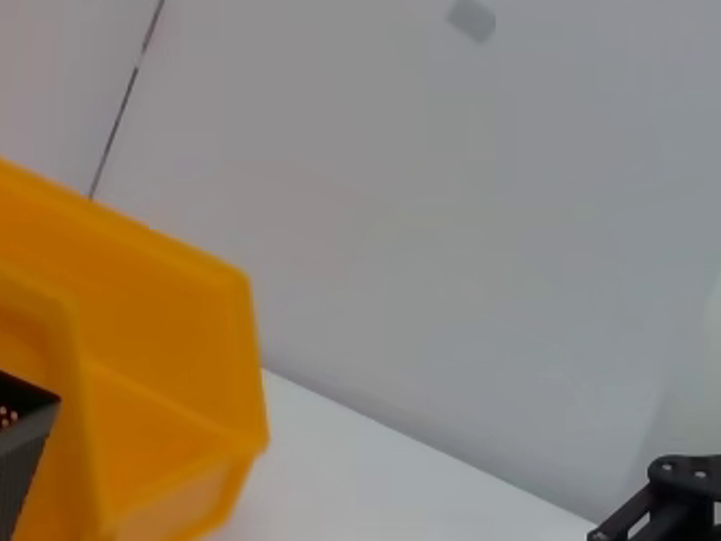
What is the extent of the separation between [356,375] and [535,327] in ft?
0.405

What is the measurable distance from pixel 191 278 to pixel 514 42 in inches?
14.80

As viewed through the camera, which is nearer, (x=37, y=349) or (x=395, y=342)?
(x=37, y=349)

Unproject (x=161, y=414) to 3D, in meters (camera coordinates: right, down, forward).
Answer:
(-0.080, 0.058, 0.534)

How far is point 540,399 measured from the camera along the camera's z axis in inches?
33.31

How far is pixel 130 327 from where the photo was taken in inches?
21.22

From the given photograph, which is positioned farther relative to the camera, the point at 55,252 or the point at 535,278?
the point at 535,278

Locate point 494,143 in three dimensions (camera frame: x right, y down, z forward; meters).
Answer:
(0.086, -0.081, 0.841)

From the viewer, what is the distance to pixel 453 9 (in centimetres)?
84.1

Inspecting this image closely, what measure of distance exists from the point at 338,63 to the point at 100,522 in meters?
0.508

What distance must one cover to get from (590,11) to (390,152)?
0.154m

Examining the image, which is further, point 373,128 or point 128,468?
point 373,128

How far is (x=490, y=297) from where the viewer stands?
33.40 inches

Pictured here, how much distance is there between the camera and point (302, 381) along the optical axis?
88.0cm

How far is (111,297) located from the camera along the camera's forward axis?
541 mm

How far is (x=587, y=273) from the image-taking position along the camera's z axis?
834mm

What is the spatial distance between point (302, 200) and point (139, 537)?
447mm

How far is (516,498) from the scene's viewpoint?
31.82 inches

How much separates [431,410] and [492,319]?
73 mm

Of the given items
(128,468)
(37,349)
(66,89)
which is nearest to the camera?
(37,349)

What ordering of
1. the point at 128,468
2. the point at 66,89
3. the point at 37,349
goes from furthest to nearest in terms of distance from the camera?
the point at 66,89 > the point at 128,468 > the point at 37,349

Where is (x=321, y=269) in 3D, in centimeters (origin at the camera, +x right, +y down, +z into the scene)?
(-2.6, -0.1, 87.2)

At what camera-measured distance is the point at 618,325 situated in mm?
833
